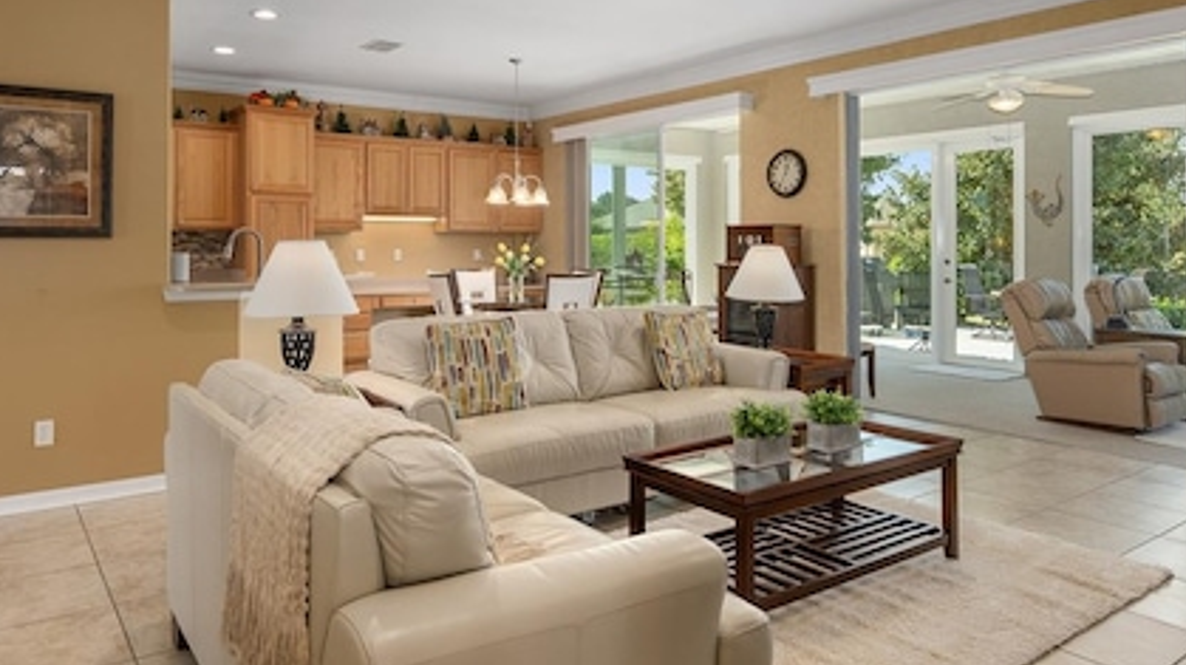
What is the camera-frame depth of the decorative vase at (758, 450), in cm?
325.4
